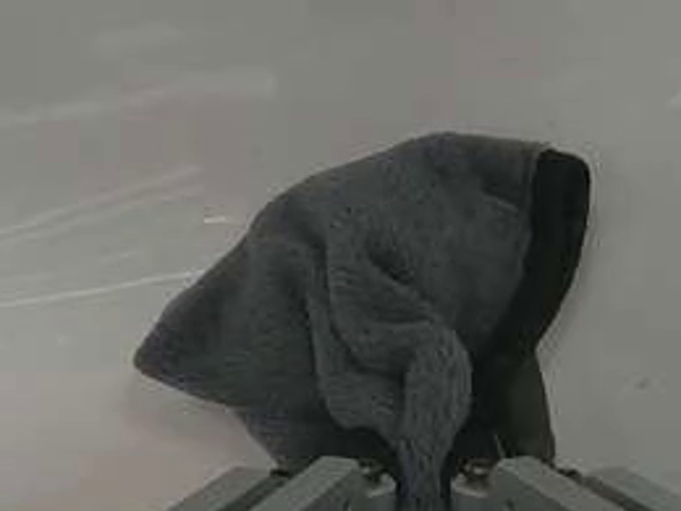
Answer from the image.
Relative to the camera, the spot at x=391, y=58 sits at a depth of 23.7 cm.
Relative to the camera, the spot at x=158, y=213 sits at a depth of 26.5 cm.
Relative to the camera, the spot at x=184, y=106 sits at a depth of 25.0 cm.
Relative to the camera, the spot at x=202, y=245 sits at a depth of 26.2 cm.
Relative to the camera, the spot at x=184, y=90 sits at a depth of 24.8 cm.
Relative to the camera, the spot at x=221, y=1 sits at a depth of 23.5 cm.
